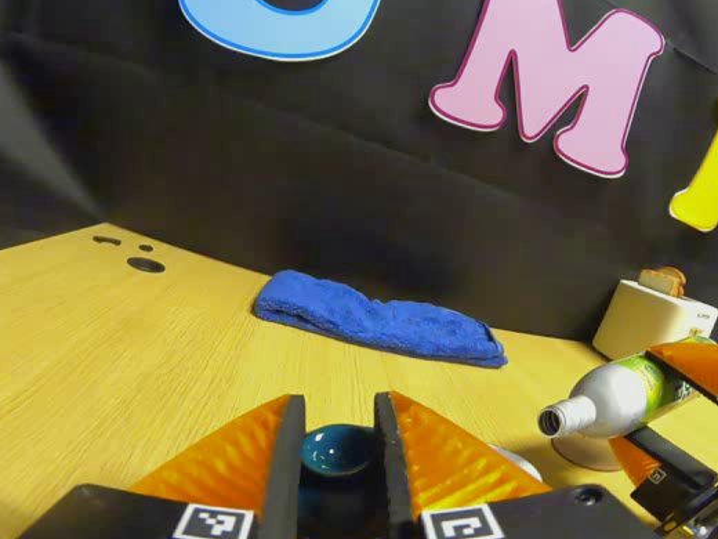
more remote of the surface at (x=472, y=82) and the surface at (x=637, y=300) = the surface at (x=637, y=300)
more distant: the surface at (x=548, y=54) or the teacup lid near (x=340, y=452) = the surface at (x=548, y=54)
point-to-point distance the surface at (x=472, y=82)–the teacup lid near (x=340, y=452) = 63.7 centimeters
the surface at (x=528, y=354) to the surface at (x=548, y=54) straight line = 55.9 centimeters
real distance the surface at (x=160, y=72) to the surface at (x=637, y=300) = 94.1 centimeters
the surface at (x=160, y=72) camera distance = 56.3 centimeters
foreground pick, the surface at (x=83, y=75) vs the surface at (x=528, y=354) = the surface at (x=83, y=75)
